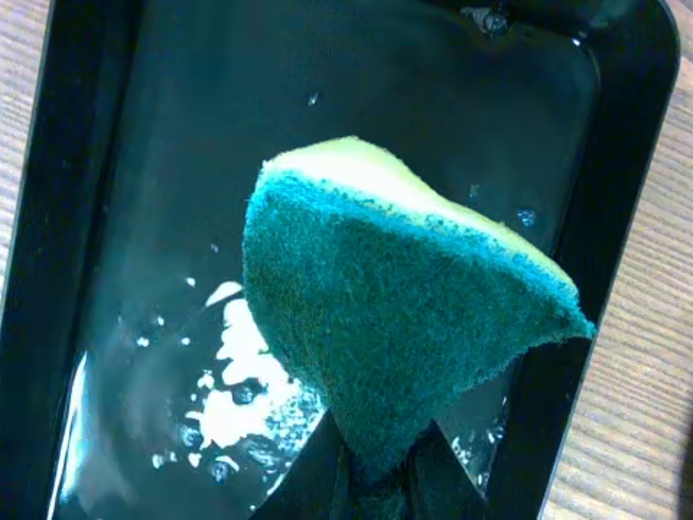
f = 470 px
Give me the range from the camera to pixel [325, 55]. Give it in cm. I'd say 17.7 centimetres.
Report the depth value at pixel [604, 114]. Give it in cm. 17.0 centimetres or so.
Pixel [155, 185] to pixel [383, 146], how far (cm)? Roughly 8.9 centimetres.
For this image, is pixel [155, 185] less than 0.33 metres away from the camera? yes
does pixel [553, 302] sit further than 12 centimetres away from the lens no
